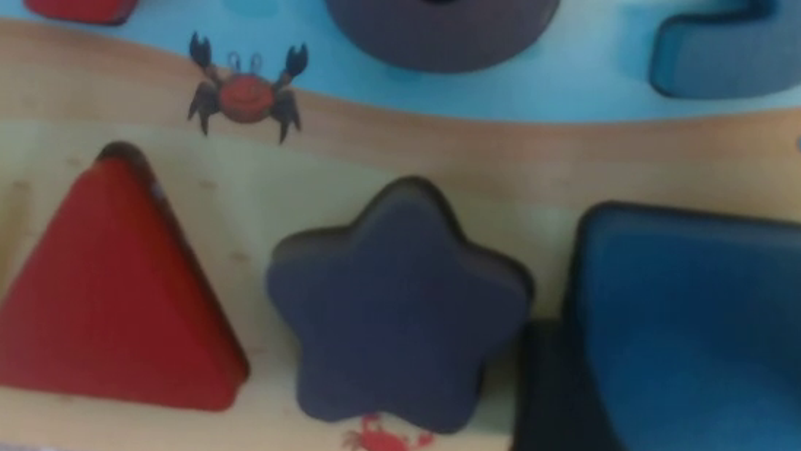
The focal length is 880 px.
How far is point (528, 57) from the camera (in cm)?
11.1
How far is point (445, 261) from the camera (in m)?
0.11
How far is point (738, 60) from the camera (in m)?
0.11
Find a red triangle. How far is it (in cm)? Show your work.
Pixel: (110, 313)
Endpoints: (31, 257), (240, 384)
Apparent size = √((240 − 31)² + (384 − 257)²) = 245 px
Actual size ≈ 3.2 cm
Depth = focal length × actual size / apparent size = 880 × 3.2 / 245 = 11.5 cm
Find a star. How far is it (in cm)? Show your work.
Pixel: (399, 308)
Endpoints: (298, 373), (511, 261)
Apparent size = √((511 − 298)² + (373 − 261)²) = 241 px
Actual size ≈ 3.2 cm
Depth = focal length × actual size / apparent size = 880 × 3.2 / 241 = 11.7 cm
